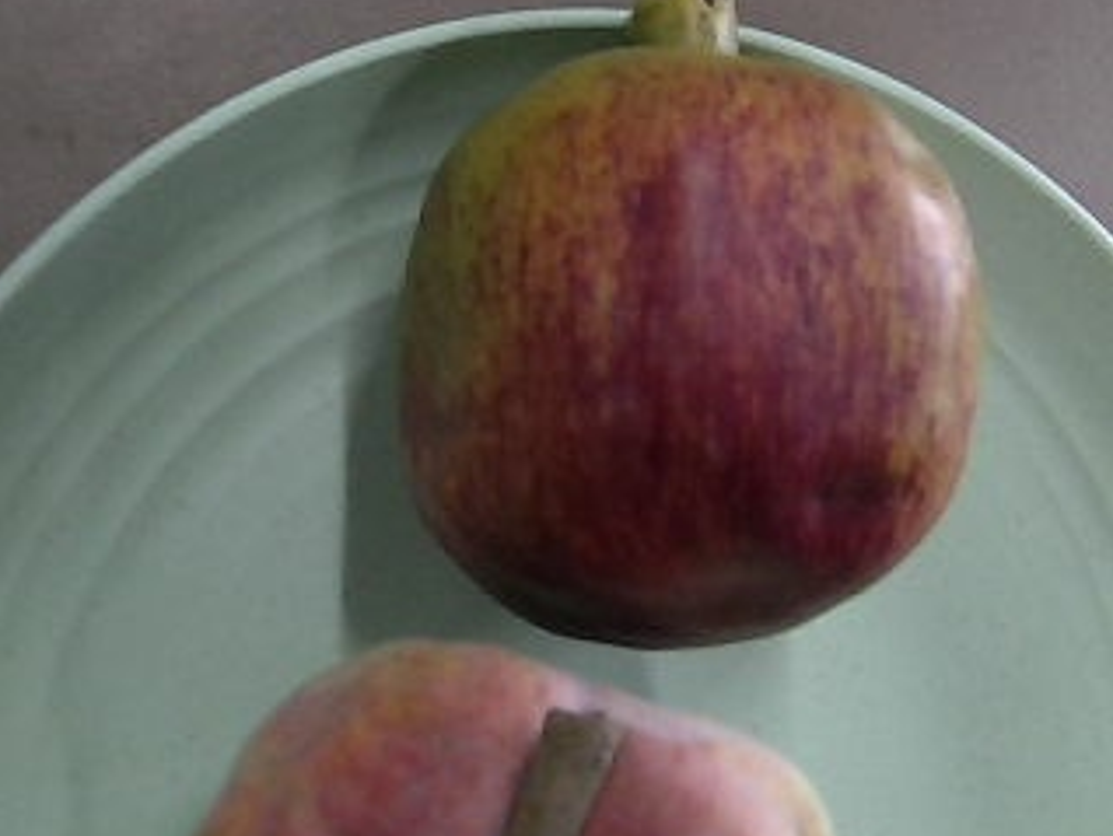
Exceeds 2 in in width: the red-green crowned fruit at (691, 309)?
Yep
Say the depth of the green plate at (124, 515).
21.4 cm
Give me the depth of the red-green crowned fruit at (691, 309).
17.9 cm
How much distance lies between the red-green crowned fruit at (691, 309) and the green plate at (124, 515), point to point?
8.6 cm
